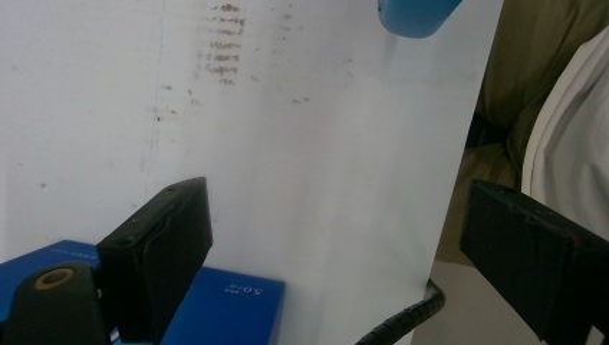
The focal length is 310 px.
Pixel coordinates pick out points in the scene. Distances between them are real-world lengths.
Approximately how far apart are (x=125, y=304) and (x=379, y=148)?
259 millimetres

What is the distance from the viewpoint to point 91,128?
1.033 feet

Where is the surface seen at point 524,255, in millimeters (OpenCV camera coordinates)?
(52, 19, 73)

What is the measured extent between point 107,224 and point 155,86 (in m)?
0.155

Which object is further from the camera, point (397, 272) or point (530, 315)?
point (397, 272)

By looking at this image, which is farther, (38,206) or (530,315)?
(38,206)

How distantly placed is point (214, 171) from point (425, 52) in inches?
8.99

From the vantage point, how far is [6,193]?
13.11 inches

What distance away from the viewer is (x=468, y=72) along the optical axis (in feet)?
0.920

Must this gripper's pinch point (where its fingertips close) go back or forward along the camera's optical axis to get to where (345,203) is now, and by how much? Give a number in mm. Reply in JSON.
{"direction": "forward", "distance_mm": 191}

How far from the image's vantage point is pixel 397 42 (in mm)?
281

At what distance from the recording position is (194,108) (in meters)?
0.303

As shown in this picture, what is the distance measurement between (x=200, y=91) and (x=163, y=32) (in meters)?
0.065

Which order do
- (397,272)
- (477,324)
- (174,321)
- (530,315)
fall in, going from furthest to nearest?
(477,324), (397,272), (174,321), (530,315)

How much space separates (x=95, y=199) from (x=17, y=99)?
126mm

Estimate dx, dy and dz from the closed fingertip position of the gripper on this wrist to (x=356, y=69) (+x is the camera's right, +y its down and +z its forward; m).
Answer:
(0.038, -0.103, 0.174)

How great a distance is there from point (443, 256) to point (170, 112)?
38.6 cm

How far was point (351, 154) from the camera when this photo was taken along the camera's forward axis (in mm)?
298

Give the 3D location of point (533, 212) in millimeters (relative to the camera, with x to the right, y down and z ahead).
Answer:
(54, 9, 74)

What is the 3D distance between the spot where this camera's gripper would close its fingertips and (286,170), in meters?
0.194

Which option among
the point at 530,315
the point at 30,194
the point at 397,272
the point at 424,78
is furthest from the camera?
the point at 30,194

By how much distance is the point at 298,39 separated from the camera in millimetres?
287

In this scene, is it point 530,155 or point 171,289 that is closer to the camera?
point 171,289

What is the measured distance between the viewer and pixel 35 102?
31.6 cm

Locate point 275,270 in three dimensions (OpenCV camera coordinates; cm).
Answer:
(-3.1, 10.1, 32.1)

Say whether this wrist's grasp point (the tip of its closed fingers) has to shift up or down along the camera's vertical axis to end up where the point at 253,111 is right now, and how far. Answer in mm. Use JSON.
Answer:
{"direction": "up", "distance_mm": 66}

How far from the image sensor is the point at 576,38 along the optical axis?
1.115ft
